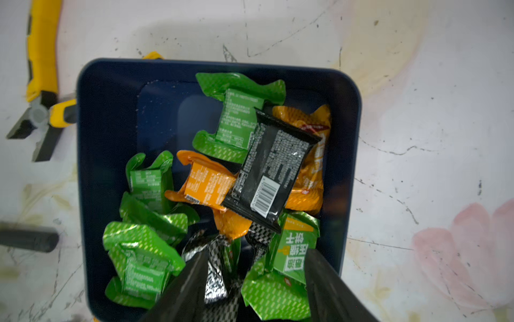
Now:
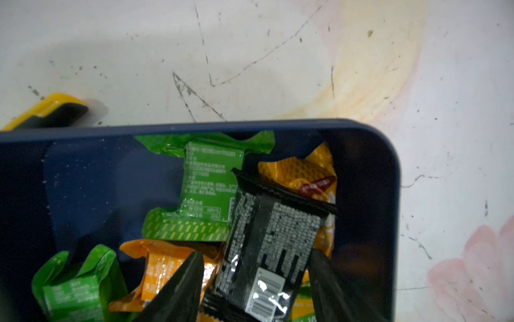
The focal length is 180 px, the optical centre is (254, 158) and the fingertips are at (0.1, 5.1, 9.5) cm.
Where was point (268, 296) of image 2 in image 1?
[267, 196]
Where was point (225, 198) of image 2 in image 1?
[247, 131]
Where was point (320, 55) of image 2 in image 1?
[332, 38]
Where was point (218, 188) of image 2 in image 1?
[243, 123]
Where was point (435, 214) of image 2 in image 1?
[424, 183]
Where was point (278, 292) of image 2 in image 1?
[274, 194]
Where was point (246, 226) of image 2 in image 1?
[258, 146]
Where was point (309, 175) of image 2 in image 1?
[308, 121]
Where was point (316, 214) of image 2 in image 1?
[306, 141]
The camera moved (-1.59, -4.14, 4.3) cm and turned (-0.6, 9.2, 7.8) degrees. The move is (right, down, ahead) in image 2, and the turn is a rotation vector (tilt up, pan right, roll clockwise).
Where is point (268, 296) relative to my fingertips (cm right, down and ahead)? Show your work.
Same point in image 1: (267, 196)
Lens distortion: small
Corrected for the turn = (267, 196) rotated by (0.6, -9.2, -7.8) degrees = (243, 194)
Shift in y = 194 - 296 = -102 px
Pixels from centre = 194 - 158 = 36 px
Depth = (focal length * move down - pixels from centre * move ahead) / shift = (180 * (-4.14) - 36 * 4.3) / (-102) = (-745.2 - 154.8) / (-102) = -900 / (-102) = 8.8 cm
Right of the camera: about 0.7 cm
Down from the camera: about 6.3 cm
From the fingertips = (right, down, depth) - fingertips = (0.7, 6.3, 8.8) - (0.1, 5.1, 9.5) = (0.6, 1.2, -0.7) cm
Would the fingertips close on that exact spot? yes
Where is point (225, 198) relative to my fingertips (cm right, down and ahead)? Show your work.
Same point in image 1: (247, 131)
Lens distortion: small, but non-square pixels can throw off triangulation
Depth: about 10.5 cm
Right of the camera = (x - centre x) * depth / focal length = (225 - 254) * 10.5 / 180 = -1.7 cm
Down from the camera = (y - centre y) * depth / focal length = (198 - 158) * 10.5 / 180 = 2.3 cm
From the fingertips = (right, down, depth) - fingertips = (-1.7, 2.3, 10.5) - (0.1, 5.1, 9.5) = (-1.8, -2.8, 1.0) cm
Would the fingertips close on that exact spot? no
